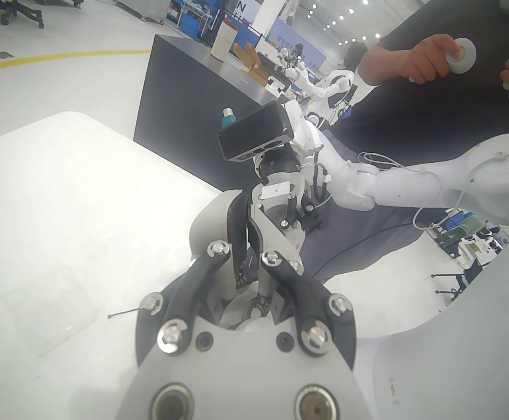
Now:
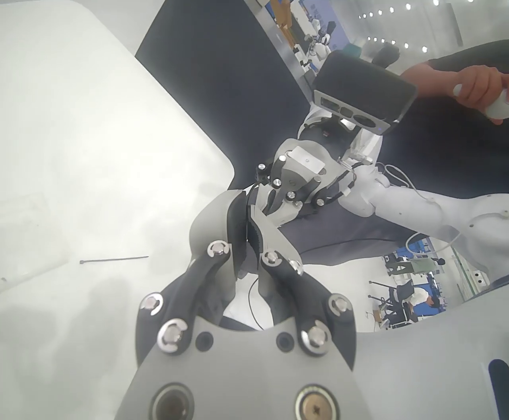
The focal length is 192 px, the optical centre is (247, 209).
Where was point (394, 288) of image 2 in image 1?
[462, 275]
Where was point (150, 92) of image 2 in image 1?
[147, 161]
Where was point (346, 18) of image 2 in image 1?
[311, 35]
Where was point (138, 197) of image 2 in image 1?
[150, 250]
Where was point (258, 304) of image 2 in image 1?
hidden
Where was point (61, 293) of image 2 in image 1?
[95, 347]
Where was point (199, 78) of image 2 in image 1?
[188, 136]
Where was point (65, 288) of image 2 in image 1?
[98, 341]
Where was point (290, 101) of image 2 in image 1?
hidden
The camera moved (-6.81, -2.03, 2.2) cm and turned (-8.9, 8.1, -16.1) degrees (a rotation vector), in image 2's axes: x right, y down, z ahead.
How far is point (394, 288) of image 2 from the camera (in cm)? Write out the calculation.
Match in image 1: (462, 275)
Lens distortion: too large to triangulate
Depth by eye: about 367.0 cm
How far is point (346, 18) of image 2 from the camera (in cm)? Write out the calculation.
Match in image 1: (311, 35)
Lens distortion: too large to triangulate
Depth by eye: about 468.9 cm
